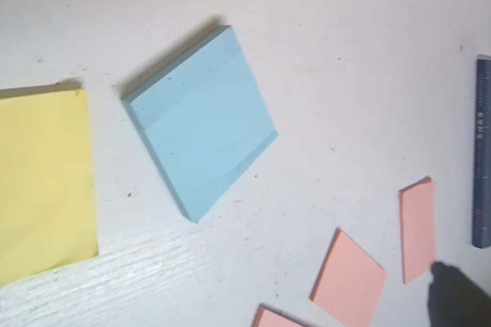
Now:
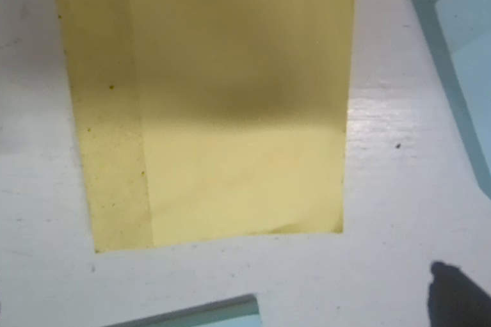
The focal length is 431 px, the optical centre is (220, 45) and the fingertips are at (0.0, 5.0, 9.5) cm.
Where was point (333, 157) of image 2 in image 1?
[87, 205]
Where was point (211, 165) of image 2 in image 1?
[5, 226]
